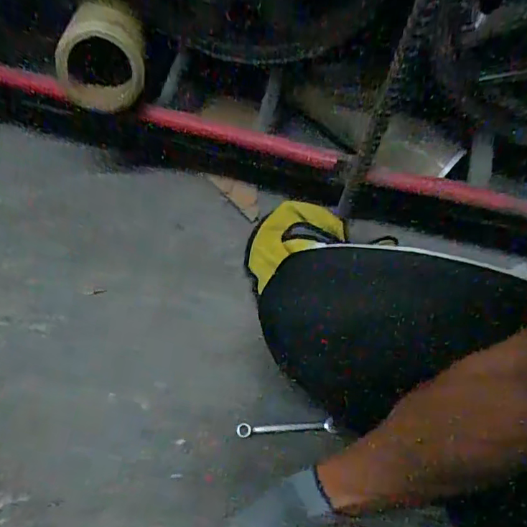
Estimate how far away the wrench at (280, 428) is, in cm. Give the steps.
Edge pixels: (235, 430), (335, 425)
Real size across the view ≈ 13.5 cm
Size in the image = √((335 − 235)² + (430 − 425)²) = 100 px
Focal length ≈ 500 px
Distance from the camera = focal length × real size / size in the image = 500 × 13.5 / 100 = 67.5 cm
